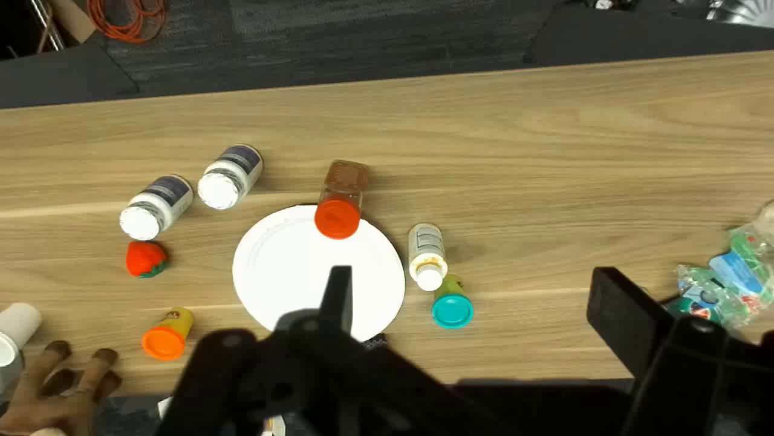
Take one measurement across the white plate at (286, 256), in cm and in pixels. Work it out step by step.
Physical size ~ 21.5 cm
Edges: (233, 261), (405, 280)
Size in pixels = sqrt((405 - 233)**2 + (280 - 261)**2) = 173 px
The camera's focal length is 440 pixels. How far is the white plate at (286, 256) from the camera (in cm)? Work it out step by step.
Distance = focal length * physical size / size in pixels = 440 * 21.5 / 173 = 54.7 cm
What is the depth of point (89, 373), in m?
0.629
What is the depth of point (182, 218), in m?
0.548
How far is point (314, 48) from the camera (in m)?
1.443
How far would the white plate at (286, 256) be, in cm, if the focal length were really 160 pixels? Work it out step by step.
Distance = focal length * physical size / size in pixels = 160 * 21.5 / 173 = 19.9 cm
